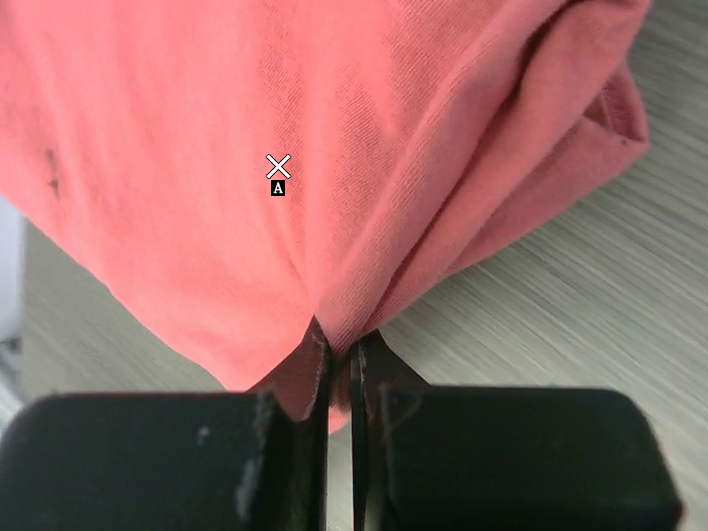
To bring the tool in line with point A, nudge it left.
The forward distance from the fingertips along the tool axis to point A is 0.050 meters.
